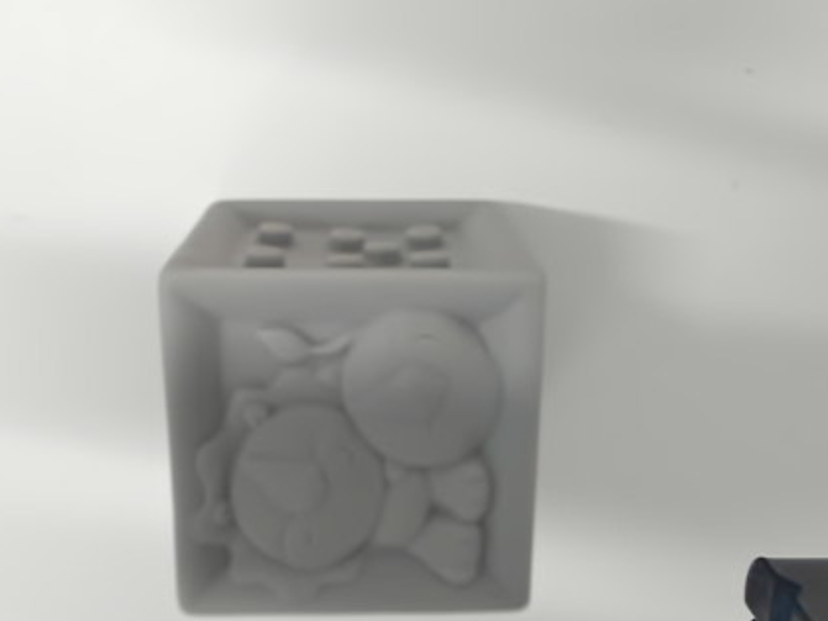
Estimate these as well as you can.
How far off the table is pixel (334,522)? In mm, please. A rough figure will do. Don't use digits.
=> Fifty-one millimetres.
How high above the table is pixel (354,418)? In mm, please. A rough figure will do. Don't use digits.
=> Fifty millimetres.
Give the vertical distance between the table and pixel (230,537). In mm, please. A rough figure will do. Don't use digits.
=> Fifty-two millimetres.
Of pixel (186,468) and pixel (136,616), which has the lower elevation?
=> Pixel (136,616).
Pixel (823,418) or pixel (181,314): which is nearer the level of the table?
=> Pixel (823,418).
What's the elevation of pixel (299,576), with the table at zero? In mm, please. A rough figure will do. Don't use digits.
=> Fifty-two millimetres.
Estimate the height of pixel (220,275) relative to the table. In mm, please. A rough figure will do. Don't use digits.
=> Fifty-one millimetres.
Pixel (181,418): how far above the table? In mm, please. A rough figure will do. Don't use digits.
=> Fifty-two millimetres.
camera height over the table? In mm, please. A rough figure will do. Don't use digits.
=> One hundred eighty-five millimetres.
